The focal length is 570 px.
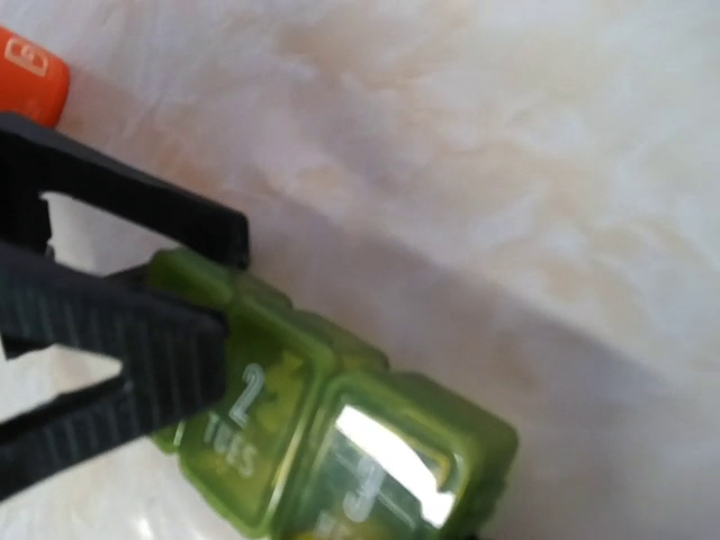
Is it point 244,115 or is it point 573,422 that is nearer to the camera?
point 573,422

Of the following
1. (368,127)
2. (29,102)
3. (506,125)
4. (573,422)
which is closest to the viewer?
(573,422)

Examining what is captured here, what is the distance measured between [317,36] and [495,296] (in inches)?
3.65

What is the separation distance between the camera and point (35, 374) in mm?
197

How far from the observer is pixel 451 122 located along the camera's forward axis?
4.92 inches

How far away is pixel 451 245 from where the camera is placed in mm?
118

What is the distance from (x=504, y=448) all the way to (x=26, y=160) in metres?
0.12

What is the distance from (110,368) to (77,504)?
4.7 centimetres

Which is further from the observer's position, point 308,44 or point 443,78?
point 308,44

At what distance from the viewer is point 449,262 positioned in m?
0.12

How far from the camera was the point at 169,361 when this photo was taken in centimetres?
8.2

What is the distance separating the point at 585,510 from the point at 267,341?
0.06m

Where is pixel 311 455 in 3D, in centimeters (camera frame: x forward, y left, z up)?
(9.4, 0.7, -3.1)

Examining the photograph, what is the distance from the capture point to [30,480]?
0.08 metres

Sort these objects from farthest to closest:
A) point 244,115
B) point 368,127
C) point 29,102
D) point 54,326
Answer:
point 29,102 > point 244,115 > point 368,127 > point 54,326

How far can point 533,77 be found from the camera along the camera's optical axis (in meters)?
0.12

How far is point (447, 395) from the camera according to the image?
9.8 cm

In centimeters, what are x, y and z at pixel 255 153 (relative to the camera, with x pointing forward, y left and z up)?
(15.7, 2.7, 3.3)

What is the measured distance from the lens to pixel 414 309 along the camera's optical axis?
11.9cm

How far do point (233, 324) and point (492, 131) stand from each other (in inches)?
2.64

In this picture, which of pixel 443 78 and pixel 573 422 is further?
pixel 443 78

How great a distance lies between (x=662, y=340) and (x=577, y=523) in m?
0.04

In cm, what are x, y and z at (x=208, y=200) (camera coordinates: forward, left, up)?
(13.8, 3.6, 1.7)
